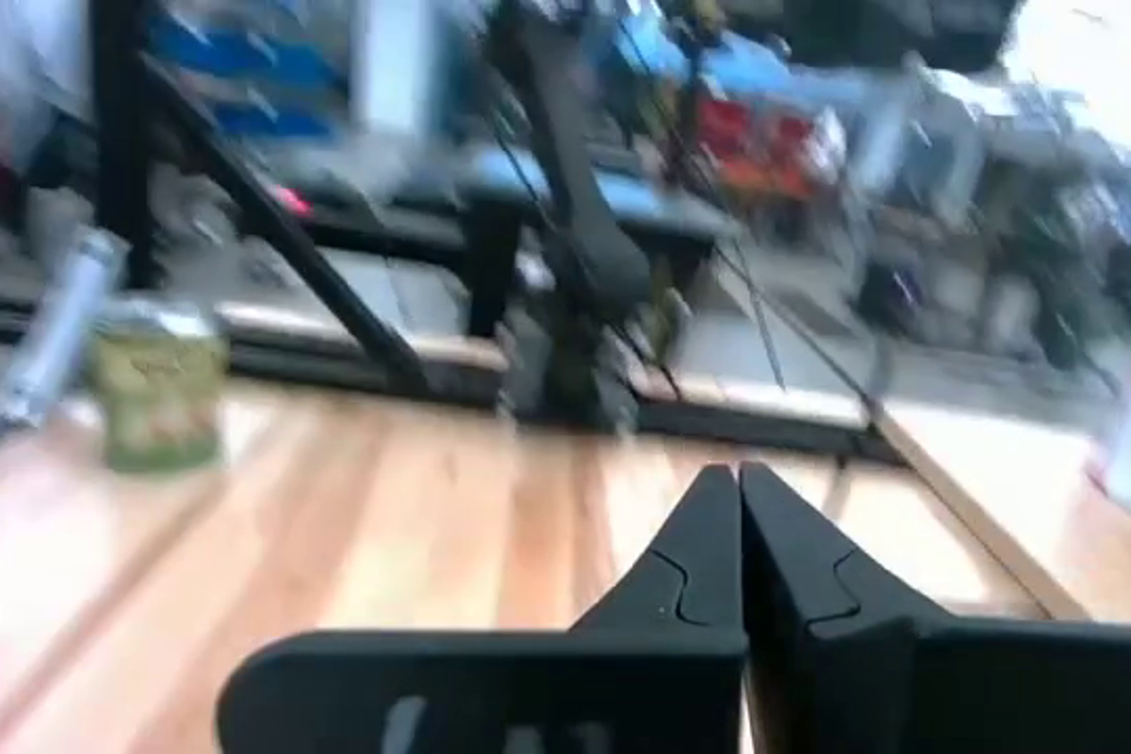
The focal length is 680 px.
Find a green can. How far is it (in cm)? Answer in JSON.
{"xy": [158, 346], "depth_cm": 40.9}
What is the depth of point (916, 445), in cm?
36.0
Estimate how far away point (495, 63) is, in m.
0.632
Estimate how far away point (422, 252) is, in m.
1.014
